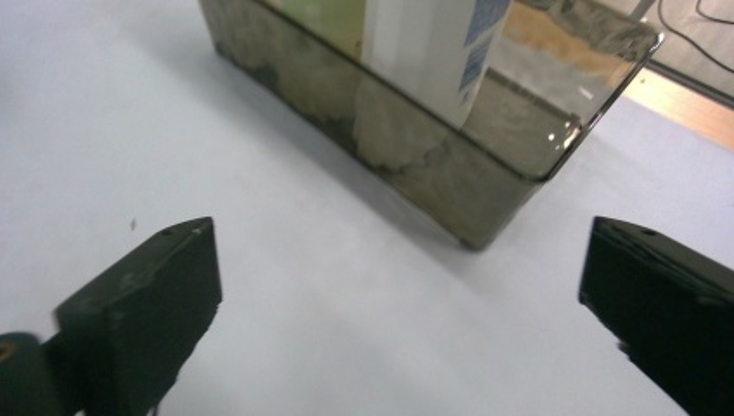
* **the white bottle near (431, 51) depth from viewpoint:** 18 centimeters
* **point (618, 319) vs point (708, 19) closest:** point (618, 319)
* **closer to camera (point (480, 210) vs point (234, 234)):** point (480, 210)
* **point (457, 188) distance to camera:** 19 centimeters
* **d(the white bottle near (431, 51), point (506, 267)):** 13 centimeters
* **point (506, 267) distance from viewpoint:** 22 centimeters
